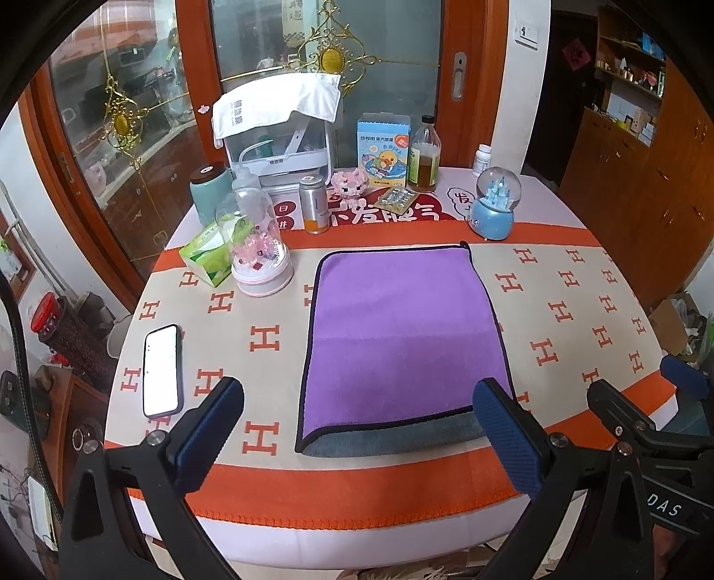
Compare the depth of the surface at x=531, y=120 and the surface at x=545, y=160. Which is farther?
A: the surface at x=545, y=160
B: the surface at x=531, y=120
A
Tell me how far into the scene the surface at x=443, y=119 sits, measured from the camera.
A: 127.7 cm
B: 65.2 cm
B
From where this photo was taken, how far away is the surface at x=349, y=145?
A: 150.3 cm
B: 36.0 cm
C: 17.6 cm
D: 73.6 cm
D
